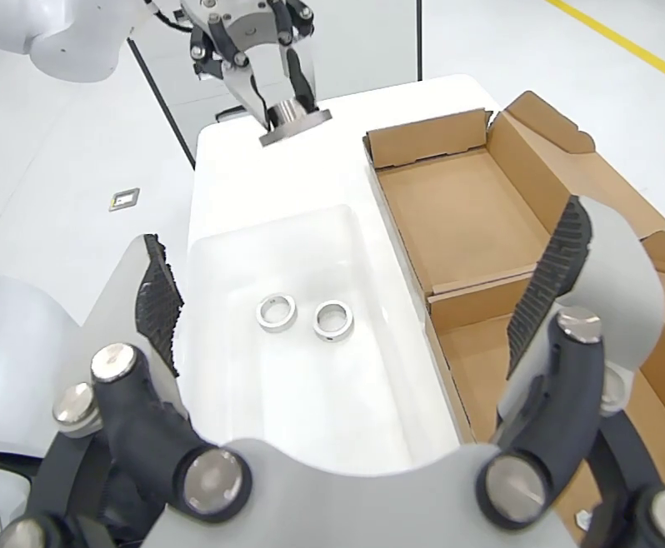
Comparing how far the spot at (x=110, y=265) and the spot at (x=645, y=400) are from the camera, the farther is the spot at (x=110, y=265).
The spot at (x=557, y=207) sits 50.4 cm from the camera.
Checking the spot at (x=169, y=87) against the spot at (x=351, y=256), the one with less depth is the spot at (x=351, y=256).
